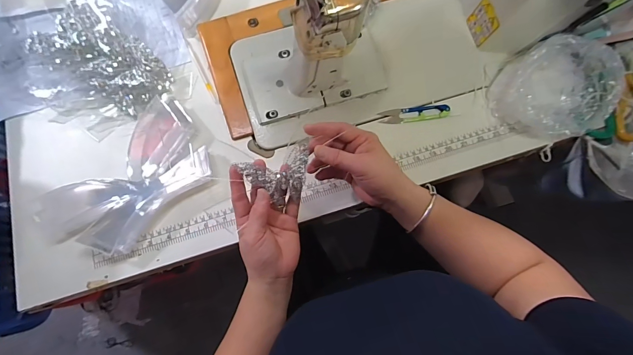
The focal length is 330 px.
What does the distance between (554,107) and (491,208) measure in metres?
0.718

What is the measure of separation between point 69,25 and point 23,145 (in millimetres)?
187

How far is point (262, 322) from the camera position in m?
0.386

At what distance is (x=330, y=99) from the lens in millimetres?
494

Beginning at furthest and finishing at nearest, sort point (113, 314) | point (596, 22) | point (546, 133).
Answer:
point (113, 314) → point (596, 22) → point (546, 133)

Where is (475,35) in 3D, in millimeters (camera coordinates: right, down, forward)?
(246, -220, 522)

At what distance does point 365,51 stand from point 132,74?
1.106 ft

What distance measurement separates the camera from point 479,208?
3.762 feet

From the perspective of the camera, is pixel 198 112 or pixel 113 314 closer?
pixel 198 112

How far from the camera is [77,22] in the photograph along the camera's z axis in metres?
0.470

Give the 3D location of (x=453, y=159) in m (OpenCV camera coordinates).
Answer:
(0.198, -0.026, 0.486)

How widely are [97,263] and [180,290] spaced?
77.0 centimetres

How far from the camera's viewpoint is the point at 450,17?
533 mm

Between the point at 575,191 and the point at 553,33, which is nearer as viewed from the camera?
the point at 553,33

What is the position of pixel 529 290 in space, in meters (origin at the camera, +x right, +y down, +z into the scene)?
(0.219, 0.116, 0.344)

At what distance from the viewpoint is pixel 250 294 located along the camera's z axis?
389mm

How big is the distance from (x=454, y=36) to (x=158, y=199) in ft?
1.663

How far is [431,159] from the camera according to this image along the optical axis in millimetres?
484

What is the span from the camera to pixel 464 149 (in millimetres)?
490

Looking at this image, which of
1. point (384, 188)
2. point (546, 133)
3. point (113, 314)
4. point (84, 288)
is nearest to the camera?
point (384, 188)

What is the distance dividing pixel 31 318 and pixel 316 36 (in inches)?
22.91

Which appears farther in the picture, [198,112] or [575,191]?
[575,191]

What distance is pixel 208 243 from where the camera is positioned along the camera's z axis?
449mm
